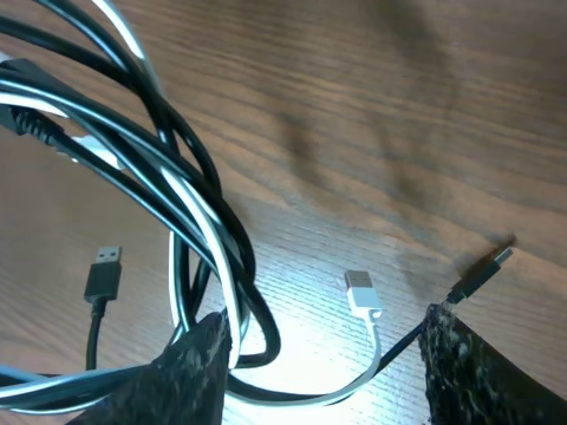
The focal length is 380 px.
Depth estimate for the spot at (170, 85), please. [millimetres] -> 295 millimetres.
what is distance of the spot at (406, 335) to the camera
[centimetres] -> 23.9 centimetres.
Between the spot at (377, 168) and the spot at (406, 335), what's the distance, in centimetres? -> roughly 10.9 centimetres
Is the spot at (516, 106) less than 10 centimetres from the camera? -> no
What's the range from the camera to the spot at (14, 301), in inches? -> Roughly 14.0 inches from the viewpoint.
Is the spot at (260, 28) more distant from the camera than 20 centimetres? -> yes
